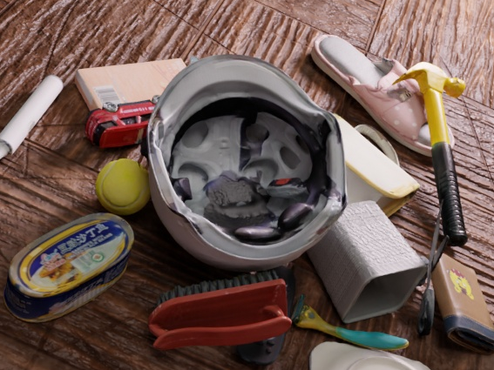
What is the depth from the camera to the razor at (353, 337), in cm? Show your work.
Edge pixels: (295, 303), (403, 349)
Physical size across the line of sight ~ 13.0 cm
Size in the image = sqrt((403 - 295)**2 + (349 - 303)**2) = 117 px
Focal length ~ 800 px
Depth = focal length * physical size / size in the image = 800 * 13.0 / 117 = 88.9 cm
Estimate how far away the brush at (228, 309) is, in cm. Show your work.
Edge pixels: (148, 327), (288, 301)
Physical size across the line of sight ~ 14.7 cm
Size in the image = sqrt((288 - 148)**2 + (327 - 301)**2) = 142 px
Depth = focal length * physical size / size in the image = 800 * 14.7 / 142 = 82.8 cm
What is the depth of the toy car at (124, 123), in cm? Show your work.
Edge pixels: (85, 126), (148, 120)
Physical size across the line of sight ~ 8.0 cm
Size in the image = sqrt((148 - 85)**2 + (126 - 120)**2) = 63 px
Depth = focal length * physical size / size in the image = 800 * 8.0 / 63 = 101.6 cm
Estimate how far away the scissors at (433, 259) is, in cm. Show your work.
Edge pixels: (442, 209), (420, 335)
Physical size across the line of sight ~ 14.9 cm
Size in the image = sqrt((442 - 420)**2 + (335 - 209)**2) = 128 px
Depth = focal length * physical size / size in the image = 800 * 14.9 / 128 = 93.1 cm
